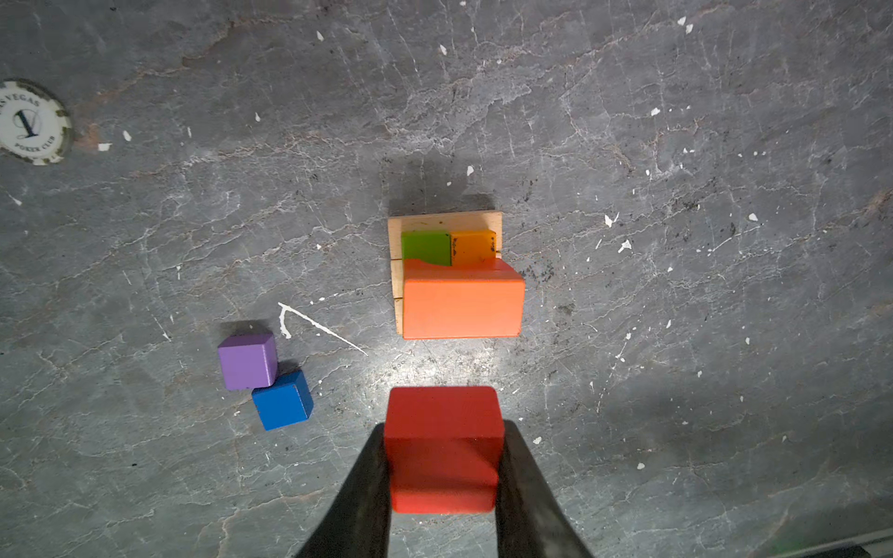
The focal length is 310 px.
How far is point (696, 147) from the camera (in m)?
0.231
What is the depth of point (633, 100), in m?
0.217
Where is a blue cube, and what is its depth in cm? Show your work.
Pixel: (283, 401)
Edges: (276, 380), (291, 424)
Span in pixels = √((291 - 276)² + (424 - 380)²) = 46 px
Actual span ≈ 3.2 cm
Distance = focal length · actual span / span in pixels = 310 · 3.2 / 46 = 21.6 cm
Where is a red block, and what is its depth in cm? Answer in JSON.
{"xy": [441, 410], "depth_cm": 8.3}
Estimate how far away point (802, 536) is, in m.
0.352
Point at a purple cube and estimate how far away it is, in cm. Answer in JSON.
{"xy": [247, 362], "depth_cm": 20.4}
